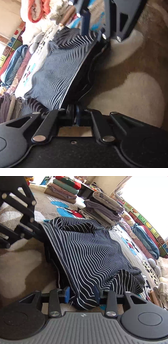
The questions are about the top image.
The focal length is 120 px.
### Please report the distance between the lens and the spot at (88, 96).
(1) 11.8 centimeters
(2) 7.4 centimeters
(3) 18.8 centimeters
3

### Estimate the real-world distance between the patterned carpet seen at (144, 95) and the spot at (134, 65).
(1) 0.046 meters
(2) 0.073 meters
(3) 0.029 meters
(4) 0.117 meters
1

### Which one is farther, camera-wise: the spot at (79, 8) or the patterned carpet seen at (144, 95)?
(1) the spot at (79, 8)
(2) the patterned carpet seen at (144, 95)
1

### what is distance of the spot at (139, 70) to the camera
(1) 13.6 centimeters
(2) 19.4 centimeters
1

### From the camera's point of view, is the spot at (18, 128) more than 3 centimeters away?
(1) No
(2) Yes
2

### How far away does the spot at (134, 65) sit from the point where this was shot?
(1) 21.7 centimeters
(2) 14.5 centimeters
2

